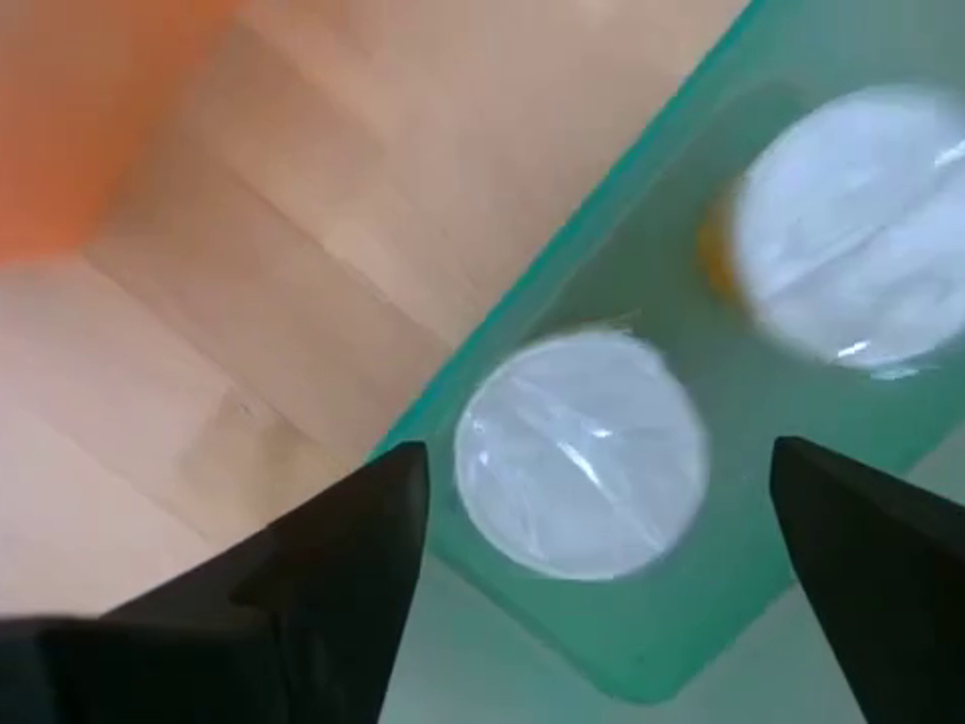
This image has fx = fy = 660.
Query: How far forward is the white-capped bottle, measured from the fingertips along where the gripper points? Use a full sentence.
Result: The gripper's remaining advance to be level with the white-capped bottle is 0.5 inches.
